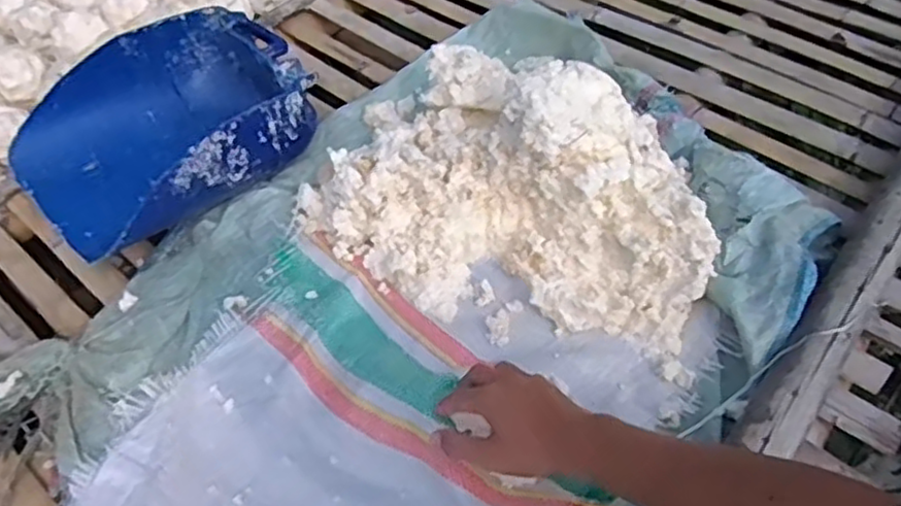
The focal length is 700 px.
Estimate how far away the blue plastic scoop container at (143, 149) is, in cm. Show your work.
Edges: (20, 186), (288, 45)
Actual size ≈ 39.3 cm
Apparent size = sqrt((288 - 20)^2 + (186 - 45)^2) = 303 px
Distance from the camera = focal length * actual size / apparent size = 700 * 39.3 / 303 = 90.8 cm
